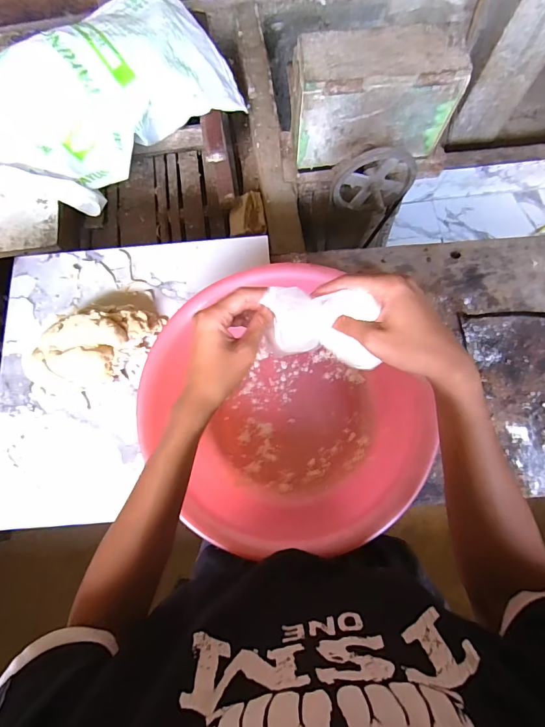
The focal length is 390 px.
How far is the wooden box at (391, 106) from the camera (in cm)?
88.1
